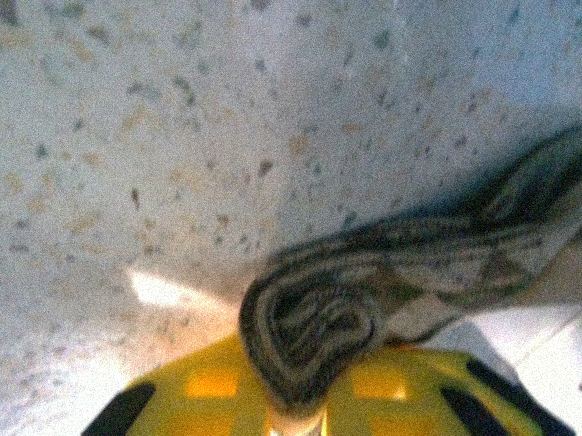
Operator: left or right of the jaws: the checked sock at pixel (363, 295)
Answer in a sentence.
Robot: To bring the tool in line with the checked sock at pixel (363, 295), nudge it right.
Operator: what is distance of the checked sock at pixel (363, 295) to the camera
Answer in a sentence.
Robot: As far as I can tell, the checked sock at pixel (363, 295) is 82 mm from the camera.
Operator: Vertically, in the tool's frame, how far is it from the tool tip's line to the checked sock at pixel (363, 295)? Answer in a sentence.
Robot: According to the wrist camera, the checked sock at pixel (363, 295) sits relative to the claw's center line at 19 mm up.
